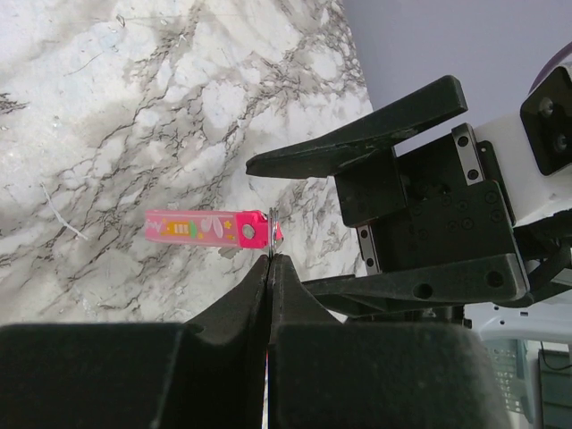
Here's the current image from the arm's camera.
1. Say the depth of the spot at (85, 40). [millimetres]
Approximately 238 mm.
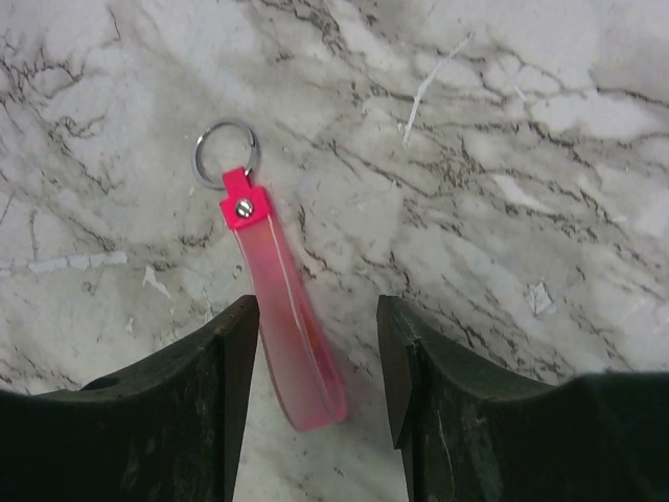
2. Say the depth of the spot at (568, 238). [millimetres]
Approximately 134 mm.
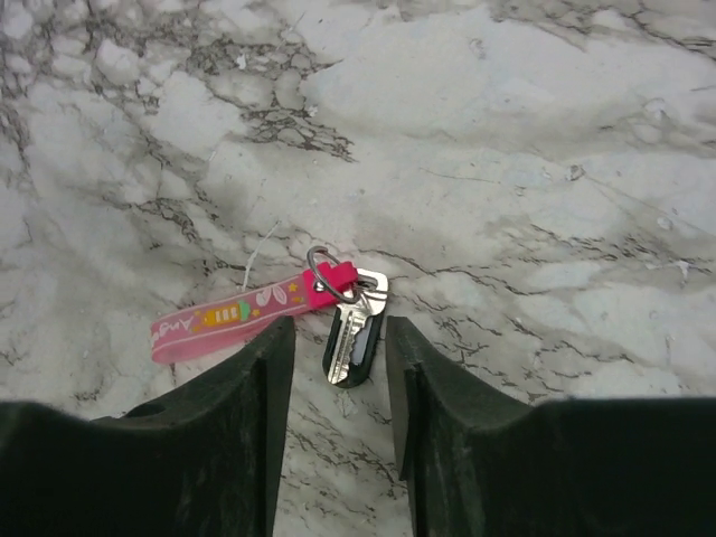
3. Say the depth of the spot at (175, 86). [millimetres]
Approximately 251 mm.
